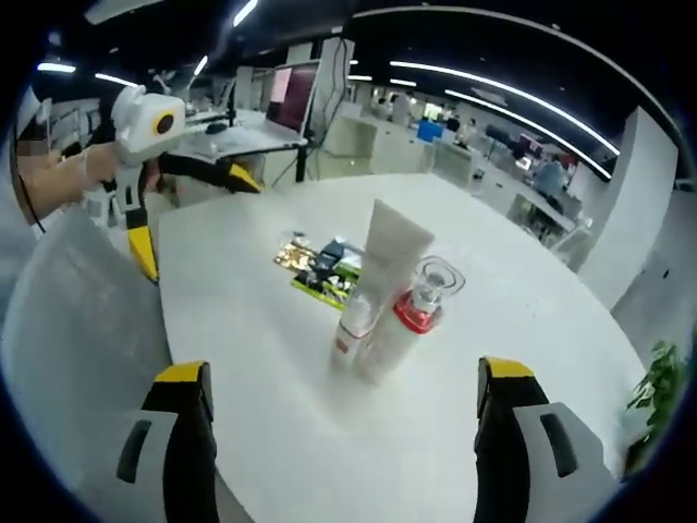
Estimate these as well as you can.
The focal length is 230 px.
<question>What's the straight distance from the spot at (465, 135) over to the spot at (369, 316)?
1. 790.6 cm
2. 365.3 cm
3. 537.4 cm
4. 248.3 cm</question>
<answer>3. 537.4 cm</answer>
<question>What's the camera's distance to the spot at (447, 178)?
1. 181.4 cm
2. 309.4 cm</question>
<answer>1. 181.4 cm</answer>
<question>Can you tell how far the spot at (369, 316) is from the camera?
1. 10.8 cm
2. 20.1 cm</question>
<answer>2. 20.1 cm</answer>
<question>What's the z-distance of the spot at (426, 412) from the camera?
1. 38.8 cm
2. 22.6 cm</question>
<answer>2. 22.6 cm</answer>
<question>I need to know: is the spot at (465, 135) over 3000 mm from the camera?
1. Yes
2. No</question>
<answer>1. Yes</answer>
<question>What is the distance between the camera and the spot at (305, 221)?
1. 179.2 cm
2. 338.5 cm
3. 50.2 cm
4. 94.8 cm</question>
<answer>3. 50.2 cm</answer>
